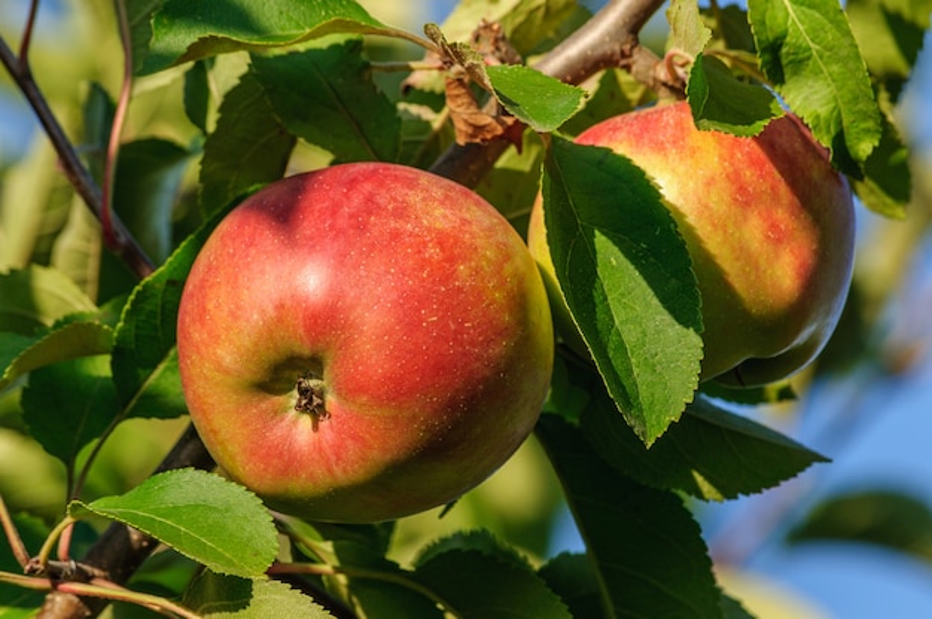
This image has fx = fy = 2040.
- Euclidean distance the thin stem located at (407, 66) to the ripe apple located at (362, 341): 0.11 metres
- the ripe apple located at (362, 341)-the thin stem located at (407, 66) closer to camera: The ripe apple
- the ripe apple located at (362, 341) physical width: 0.08 metres
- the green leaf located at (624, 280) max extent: 0.06 metres
